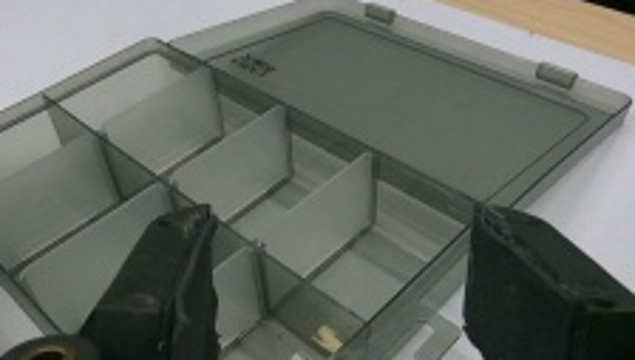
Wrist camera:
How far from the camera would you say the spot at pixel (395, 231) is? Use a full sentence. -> The image puts the spot at pixel (395, 231) at a depth of 25.4 centimetres.
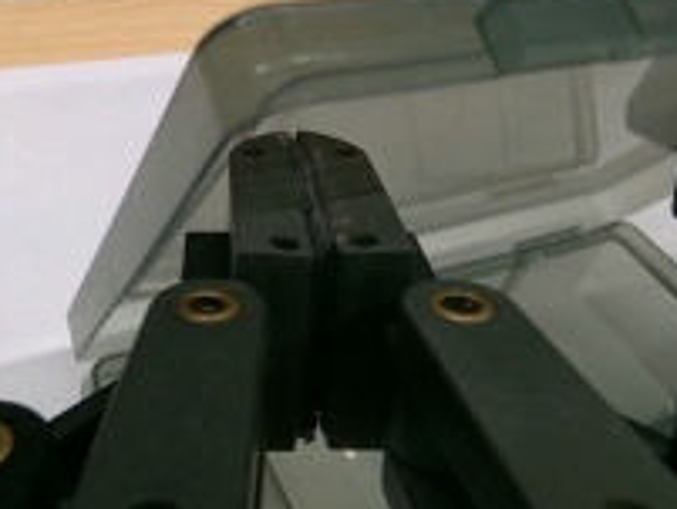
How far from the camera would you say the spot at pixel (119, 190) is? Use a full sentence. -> The image puts the spot at pixel (119, 190) at a depth of 28.0 centimetres.
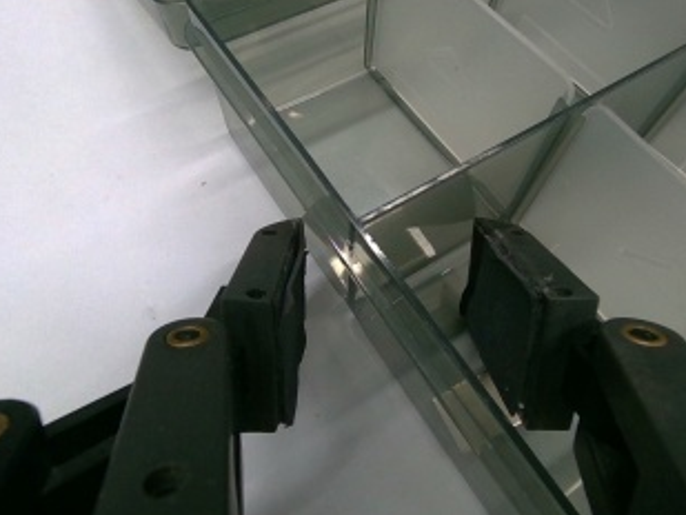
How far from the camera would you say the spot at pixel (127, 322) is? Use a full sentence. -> The image puts the spot at pixel (127, 322) at a depth of 11.1 centimetres.
